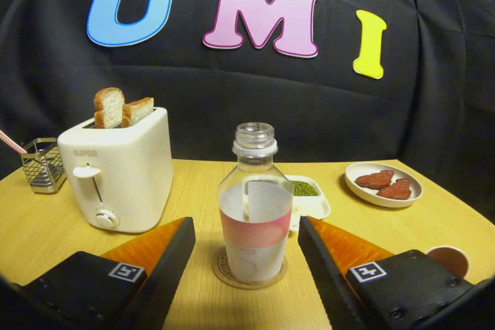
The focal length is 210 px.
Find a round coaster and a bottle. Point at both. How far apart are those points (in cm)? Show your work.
Round coaster: pixel (224, 274), depth: about 18.6 cm
Bottle: pixel (255, 206), depth: about 13.4 cm
Offset across the image: about 12.5 cm
Depth offset = 18.6 - 13.4 = 5.2 cm
Total distance = sqrt(offset across the image^2 + depth offset^2) = sqrt(12.5^2 + 5.2^2) = 13.5 cm
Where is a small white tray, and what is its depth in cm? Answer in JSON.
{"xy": [314, 206], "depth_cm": 33.3}
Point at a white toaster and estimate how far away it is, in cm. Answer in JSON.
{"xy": [119, 177], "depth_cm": 20.0}
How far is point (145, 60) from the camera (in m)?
0.484
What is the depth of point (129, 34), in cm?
44.7
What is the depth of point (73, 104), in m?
0.454
